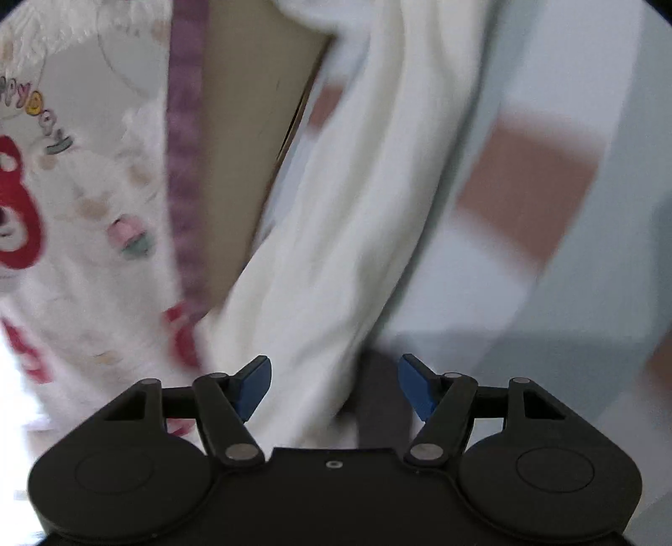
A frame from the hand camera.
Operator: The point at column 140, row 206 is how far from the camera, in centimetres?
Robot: That's 37.8 cm.
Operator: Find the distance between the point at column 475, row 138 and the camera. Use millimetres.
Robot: About 152 mm from the camera.
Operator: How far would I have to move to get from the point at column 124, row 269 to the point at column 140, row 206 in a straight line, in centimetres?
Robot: Close to 11.3 cm.
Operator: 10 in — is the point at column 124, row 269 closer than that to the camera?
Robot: nope
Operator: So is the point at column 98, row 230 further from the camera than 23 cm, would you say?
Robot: yep
